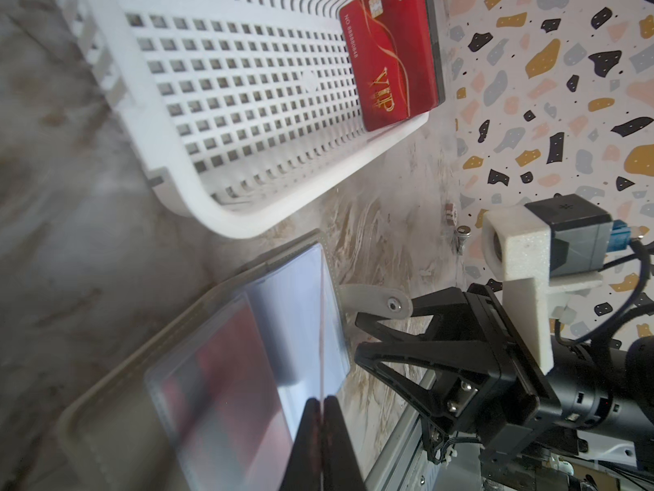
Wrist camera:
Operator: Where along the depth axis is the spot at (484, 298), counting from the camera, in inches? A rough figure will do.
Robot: Approximately 8 inches.
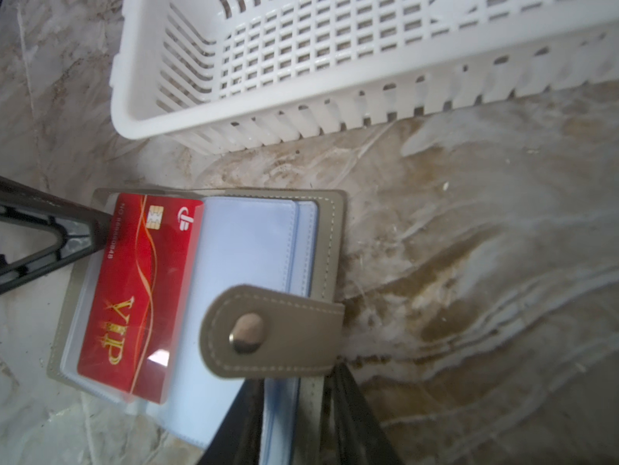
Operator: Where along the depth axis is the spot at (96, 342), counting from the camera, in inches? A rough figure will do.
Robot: Approximately 5 inches.
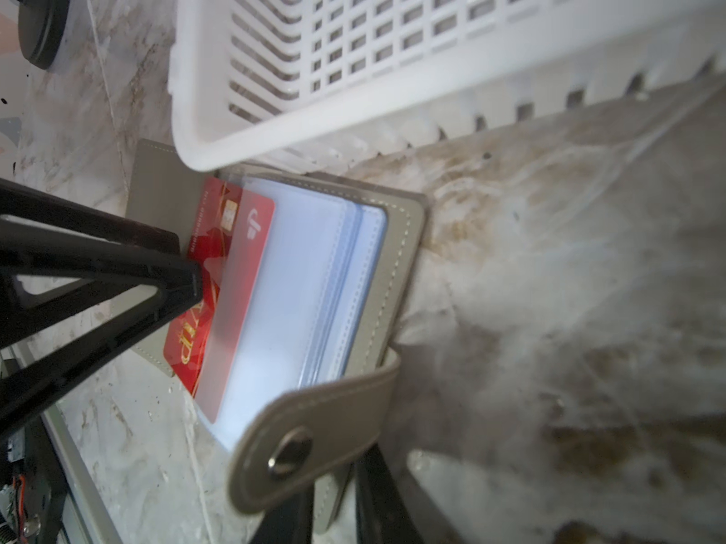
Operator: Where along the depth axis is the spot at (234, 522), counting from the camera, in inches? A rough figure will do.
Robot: Approximately 5 inches.
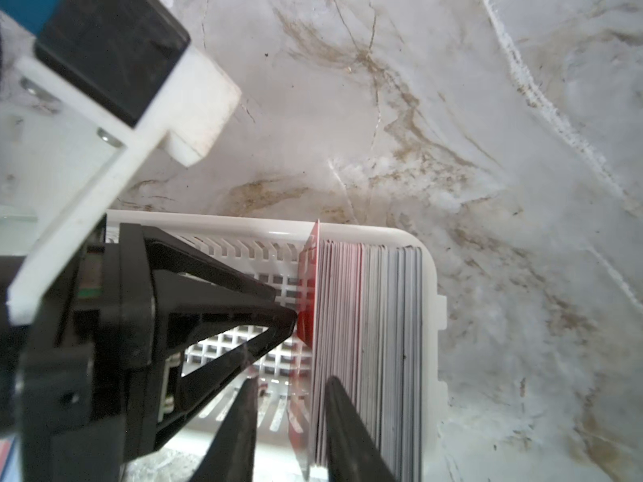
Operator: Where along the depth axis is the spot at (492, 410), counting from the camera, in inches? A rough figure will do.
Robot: Approximately 6 inches.
